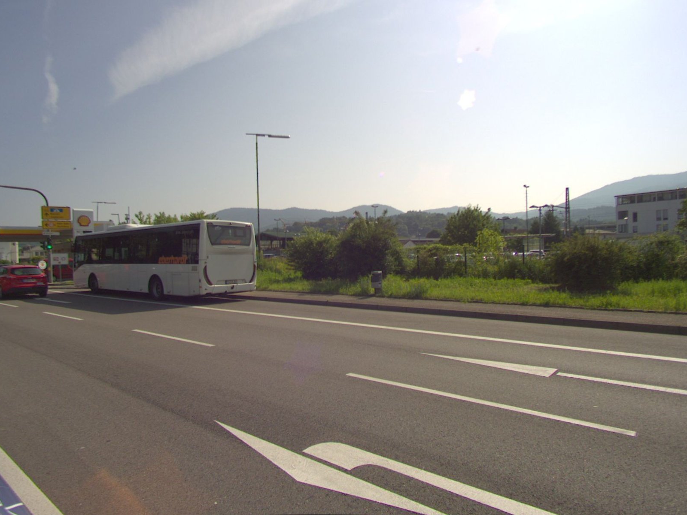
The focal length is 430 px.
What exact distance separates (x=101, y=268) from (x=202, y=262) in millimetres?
8021

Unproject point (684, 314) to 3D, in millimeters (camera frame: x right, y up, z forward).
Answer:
(7479, -1213, 9884)

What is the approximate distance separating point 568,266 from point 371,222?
26.8 feet

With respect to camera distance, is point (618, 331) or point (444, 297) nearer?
point (618, 331)

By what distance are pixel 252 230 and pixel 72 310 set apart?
6729mm

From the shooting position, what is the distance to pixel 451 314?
11.6m

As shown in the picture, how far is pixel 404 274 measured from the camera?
21.4 m

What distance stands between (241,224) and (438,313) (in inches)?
319

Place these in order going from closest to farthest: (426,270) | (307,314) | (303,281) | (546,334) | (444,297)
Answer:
(546,334), (307,314), (444,297), (426,270), (303,281)

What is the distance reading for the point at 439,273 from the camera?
63.1ft

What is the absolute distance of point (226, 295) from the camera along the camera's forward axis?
51.3 feet

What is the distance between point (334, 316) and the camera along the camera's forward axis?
11.7m

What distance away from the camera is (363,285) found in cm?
1636

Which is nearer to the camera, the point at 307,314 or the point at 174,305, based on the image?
the point at 307,314

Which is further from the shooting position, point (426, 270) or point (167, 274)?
point (426, 270)

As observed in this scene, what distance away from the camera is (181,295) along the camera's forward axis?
1534 centimetres

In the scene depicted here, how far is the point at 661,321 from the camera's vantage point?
919 centimetres

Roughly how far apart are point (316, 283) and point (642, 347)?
12849mm

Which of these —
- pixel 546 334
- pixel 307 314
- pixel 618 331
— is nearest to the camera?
pixel 546 334

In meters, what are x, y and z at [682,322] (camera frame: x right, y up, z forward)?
(6.87, -1.28, 9.15)

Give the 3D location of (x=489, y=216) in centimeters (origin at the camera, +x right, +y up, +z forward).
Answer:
(1339, 365, 4027)

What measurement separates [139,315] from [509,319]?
33.2 feet

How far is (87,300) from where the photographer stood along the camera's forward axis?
1788 cm
